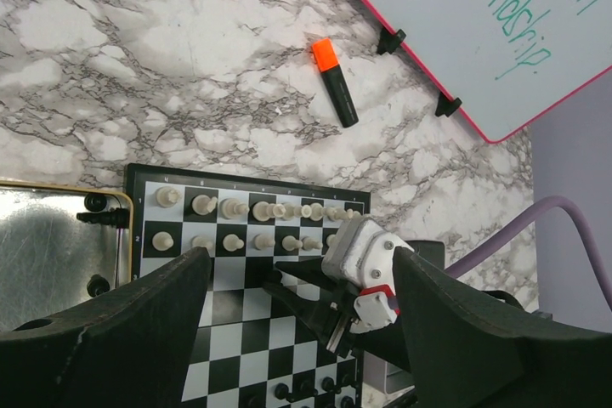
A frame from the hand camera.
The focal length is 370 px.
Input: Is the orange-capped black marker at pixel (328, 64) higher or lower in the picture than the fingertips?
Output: The orange-capped black marker at pixel (328, 64) is higher in the picture.
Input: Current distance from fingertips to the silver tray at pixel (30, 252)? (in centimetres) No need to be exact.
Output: From the fingertips, the distance to the silver tray at pixel (30, 252) comes to 24 centimetres.
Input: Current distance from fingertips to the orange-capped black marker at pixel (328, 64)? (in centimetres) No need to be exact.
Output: From the fingertips, the distance to the orange-capped black marker at pixel (328, 64) comes to 34 centimetres.
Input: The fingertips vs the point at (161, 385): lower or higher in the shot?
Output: In the shot, the fingertips appear higher than the point at (161, 385).
